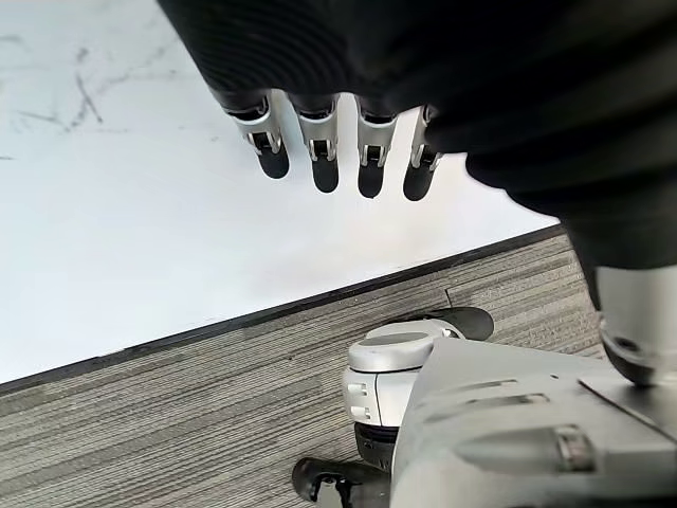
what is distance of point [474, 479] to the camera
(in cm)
Around 7.5 centimetres
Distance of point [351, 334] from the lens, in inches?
Around 22.3 inches
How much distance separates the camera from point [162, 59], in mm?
Around 160 millimetres
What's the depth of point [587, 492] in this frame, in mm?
Around 64 millimetres
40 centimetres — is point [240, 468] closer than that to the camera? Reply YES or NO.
NO
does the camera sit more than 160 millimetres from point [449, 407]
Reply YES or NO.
NO
